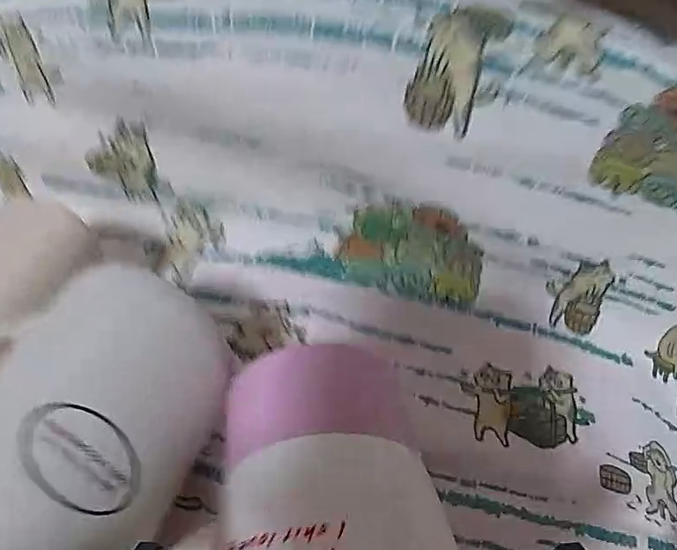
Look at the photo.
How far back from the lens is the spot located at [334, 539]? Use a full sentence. Relative to the camera, the spot located at [334, 539] sits at a depth of 4.5 inches.
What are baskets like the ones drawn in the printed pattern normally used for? They are normally used for carrying or storing things.
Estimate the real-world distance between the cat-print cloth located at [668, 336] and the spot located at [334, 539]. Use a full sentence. The distance from the cat-print cloth located at [668, 336] to the spot located at [334, 539] is 9.0 inches.
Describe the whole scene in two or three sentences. Two smooth, rounded objects lie at the bottom of the view, one white with a dark oval mark and one white and pink with red writing. Behind them is a pale printed surface with cartoon cats, baskets, colourful clumps and teal lines. The picture is slightly blurry.
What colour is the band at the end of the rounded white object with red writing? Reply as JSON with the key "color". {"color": "pink"}
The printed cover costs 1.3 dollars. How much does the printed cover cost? 1.3 dollars
